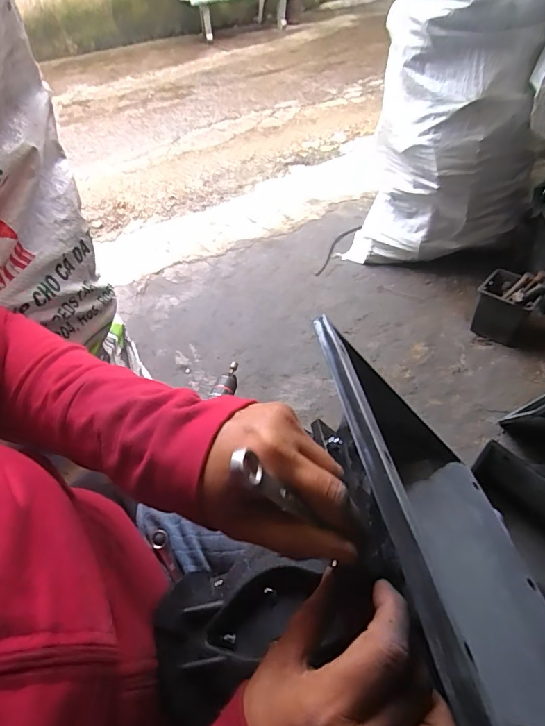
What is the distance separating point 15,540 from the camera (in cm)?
21.1

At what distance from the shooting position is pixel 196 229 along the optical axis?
1.747m

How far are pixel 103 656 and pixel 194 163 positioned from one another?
2.654 metres

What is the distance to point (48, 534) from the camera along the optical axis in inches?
9.23

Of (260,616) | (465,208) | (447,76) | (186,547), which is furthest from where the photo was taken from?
(465,208)

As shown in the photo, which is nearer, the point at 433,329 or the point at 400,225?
the point at 433,329

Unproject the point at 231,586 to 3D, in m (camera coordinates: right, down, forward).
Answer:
(-0.033, 0.173, 0.346)

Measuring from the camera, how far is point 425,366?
3.835 feet

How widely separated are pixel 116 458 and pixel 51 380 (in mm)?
96

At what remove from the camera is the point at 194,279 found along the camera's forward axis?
146.7 centimetres

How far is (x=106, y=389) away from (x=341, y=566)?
0.611 feet

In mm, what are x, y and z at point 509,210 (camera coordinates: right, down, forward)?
(674, -434, 1341)

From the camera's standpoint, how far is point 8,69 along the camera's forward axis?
1.539 ft

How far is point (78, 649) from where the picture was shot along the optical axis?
198 mm

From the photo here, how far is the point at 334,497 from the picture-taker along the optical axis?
229 millimetres

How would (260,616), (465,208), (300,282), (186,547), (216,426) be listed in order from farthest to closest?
(300,282) > (465,208) > (186,547) > (260,616) > (216,426)

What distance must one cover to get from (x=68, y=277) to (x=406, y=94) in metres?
1.070

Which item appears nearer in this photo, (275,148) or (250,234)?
(250,234)

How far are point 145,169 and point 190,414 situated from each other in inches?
102.80

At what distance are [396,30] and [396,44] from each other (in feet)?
0.099

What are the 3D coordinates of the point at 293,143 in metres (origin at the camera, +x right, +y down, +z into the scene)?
(0.109, -1.264, 2.659)

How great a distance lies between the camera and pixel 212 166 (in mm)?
2451
